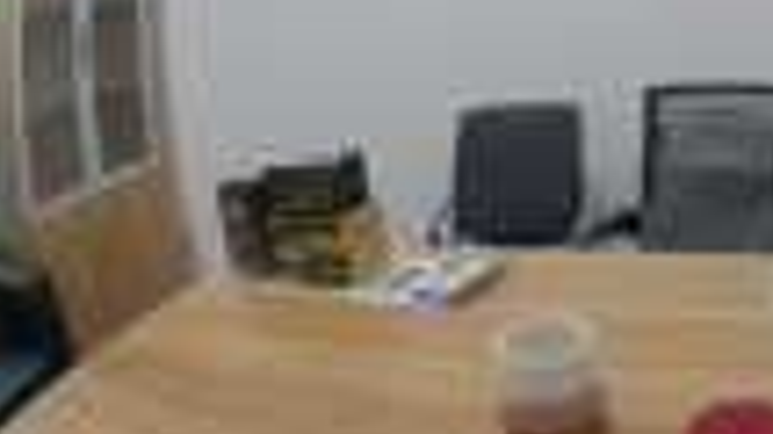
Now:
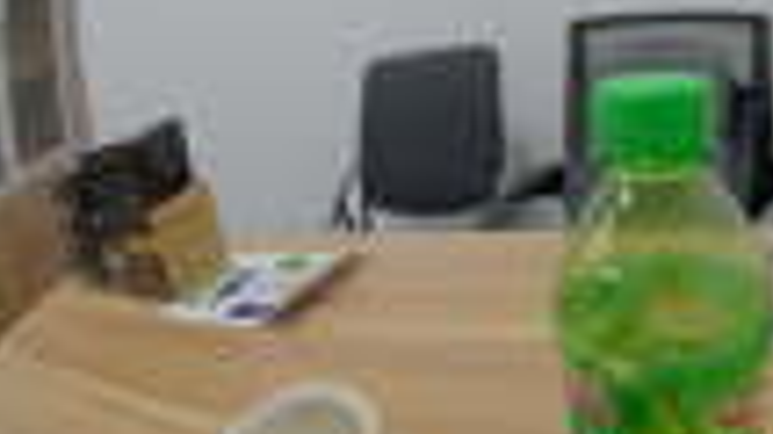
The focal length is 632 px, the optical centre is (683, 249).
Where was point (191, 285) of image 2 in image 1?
[363, 277]
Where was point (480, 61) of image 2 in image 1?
[563, 116]
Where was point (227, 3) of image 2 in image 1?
[323, 44]
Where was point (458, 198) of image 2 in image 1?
[539, 235]
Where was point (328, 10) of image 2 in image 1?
[422, 60]
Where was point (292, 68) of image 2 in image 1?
[386, 109]
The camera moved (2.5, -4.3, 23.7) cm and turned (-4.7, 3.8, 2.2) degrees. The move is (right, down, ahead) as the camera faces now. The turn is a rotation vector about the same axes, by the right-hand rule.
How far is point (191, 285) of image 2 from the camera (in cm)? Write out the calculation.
In image 1: (363, 277)
Lens distortion: too large to triangulate
Depth ≈ 47.9 cm
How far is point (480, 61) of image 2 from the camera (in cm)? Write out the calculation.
In image 1: (563, 116)
Lens distortion: too large to triangulate
Depth ≈ 132.7 cm
